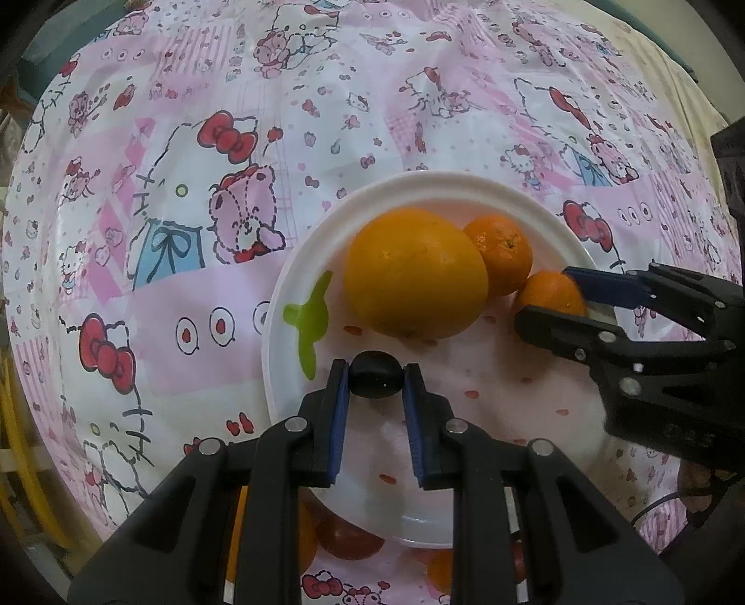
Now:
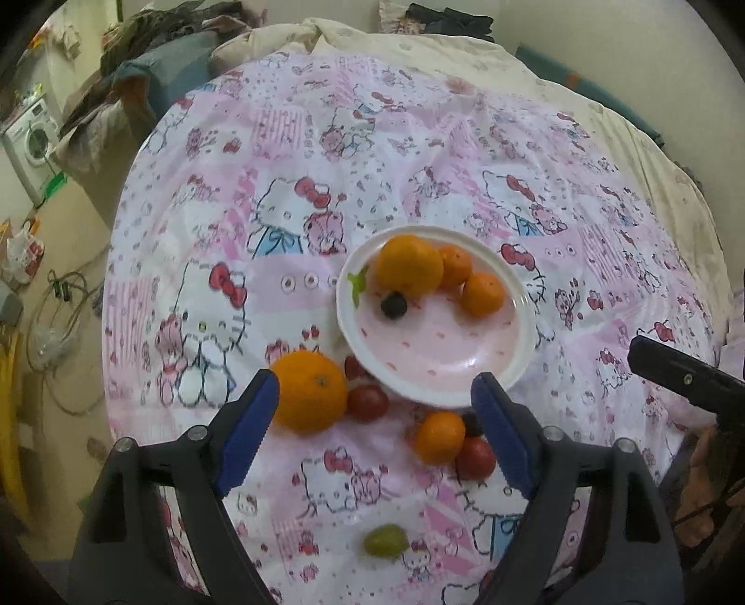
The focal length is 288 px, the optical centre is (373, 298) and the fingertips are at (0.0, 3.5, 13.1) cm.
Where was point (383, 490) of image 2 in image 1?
out of view
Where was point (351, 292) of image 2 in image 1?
[296, 343]
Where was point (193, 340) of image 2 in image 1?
[92, 449]
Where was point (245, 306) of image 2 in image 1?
[137, 385]
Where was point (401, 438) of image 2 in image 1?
[408, 561]
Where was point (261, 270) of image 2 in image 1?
[146, 315]
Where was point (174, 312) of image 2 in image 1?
[64, 403]
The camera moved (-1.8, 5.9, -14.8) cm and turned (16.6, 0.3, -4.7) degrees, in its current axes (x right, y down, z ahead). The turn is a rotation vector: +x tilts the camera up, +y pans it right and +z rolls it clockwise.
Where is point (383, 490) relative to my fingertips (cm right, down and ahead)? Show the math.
Match in image 1: out of view, so can't triangulate
Depth ≈ 18.6 cm
Right of the camera ≈ 0.8 cm
Down from the camera ≈ 14.8 cm
Offset = (right, down, depth) - fingertips = (0.8, 14.8, 18.6) - (0.0, 3.5, 13.1) = (0.8, 11.3, 5.5) cm
If I closed now, would that point be between the fingertips? no
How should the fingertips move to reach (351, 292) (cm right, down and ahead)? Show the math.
Match in image 1: (296, 343)
Lens distortion: small
With the camera's turn undone = (296, 343) rotated by (-16.6, -0.3, 4.7) degrees = (280, 428)
Disparity in y = 428 - 292 = 136 px
Pixels from centre = 428 - 298 = 130 px
Depth = (focal length · move down - pixels from centre · move ahead) / disparity = (288 · 5.9 - 130 · (-14.8)) / 136 = (1699.2 - (-1924)) / 136 = 3623.2 / 136 = 26.6 cm
Right of the camera = (x - centre x) · depth / focal length = (351 - 373) · 26.6 / 288 = -2.0 cm
Down from the camera = (y - centre y) · depth / focal length = (292 - 298) · 26.6 / 288 = -0.6 cm
Offset = (right, down, depth) - fingertips = (-2.0, -0.6, 26.6) - (0.0, 3.5, 13.1) = (-2.0, -4.1, 13.5) cm
If I closed now, would that point be between the fingertips? no
